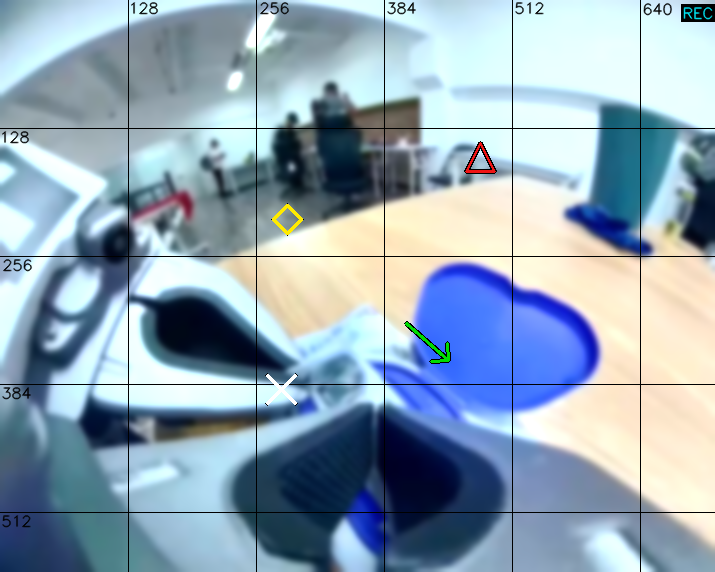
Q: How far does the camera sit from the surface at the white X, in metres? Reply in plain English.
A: About 0.101 m.
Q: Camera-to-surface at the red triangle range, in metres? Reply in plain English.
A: Somewhere near 1.437 m.
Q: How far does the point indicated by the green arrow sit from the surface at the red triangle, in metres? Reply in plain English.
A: approx 1.929 m
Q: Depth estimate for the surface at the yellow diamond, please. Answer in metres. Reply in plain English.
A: Depth: 2.815 m.
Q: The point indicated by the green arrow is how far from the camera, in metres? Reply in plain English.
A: 0.113 m, roughly.
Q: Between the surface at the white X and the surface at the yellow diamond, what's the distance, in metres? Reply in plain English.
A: The distance is about 3.007 m.
